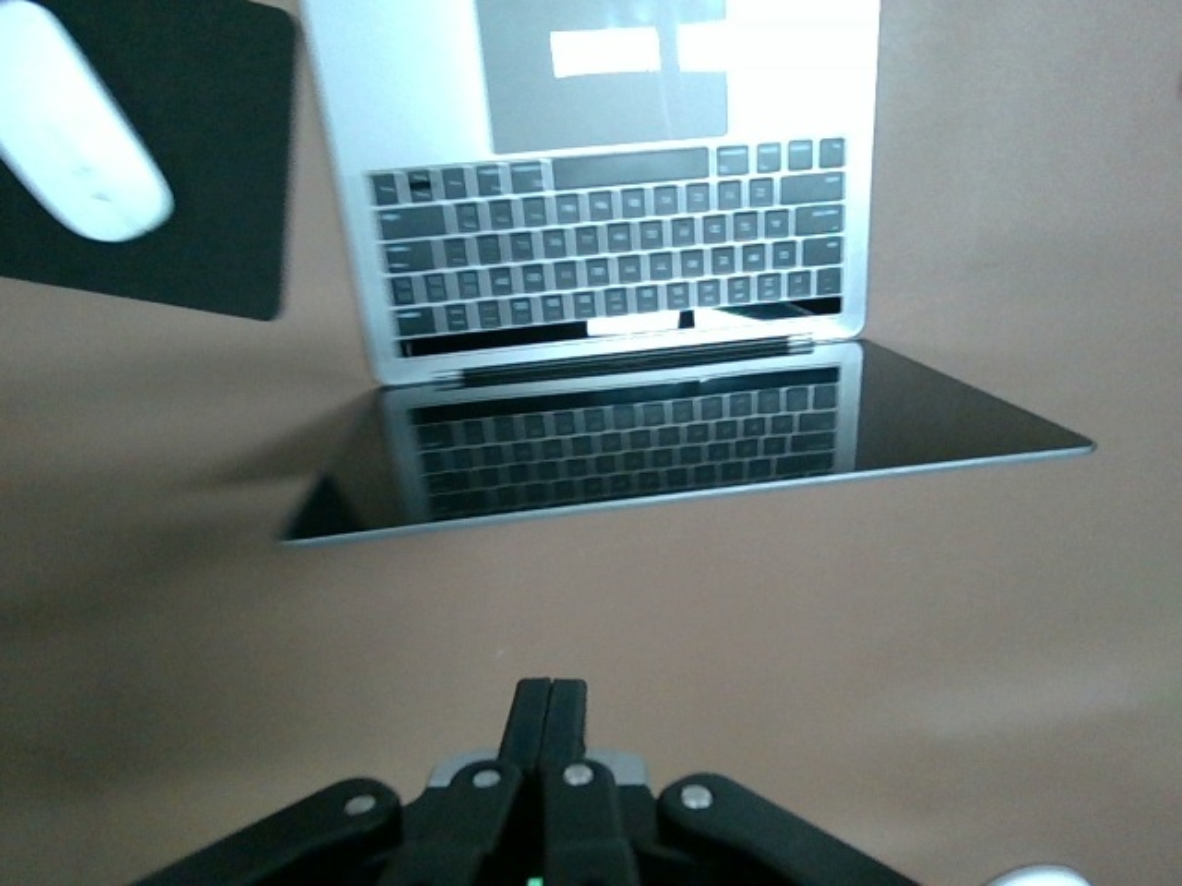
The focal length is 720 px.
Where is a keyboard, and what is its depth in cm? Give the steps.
Position in the image: (490, 248)
Edge pixels: (380, 254), (842, 224)
Apparent size = √((842 − 380)² + (254 − 224)²) = 463 px
Physical size ≈ 27.1 cm
Distance = focal length × physical size / apparent size = 720 × 27.1 / 463 = 42.1 cm
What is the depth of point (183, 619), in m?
0.47
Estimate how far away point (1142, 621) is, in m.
0.56
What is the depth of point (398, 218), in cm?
39.7
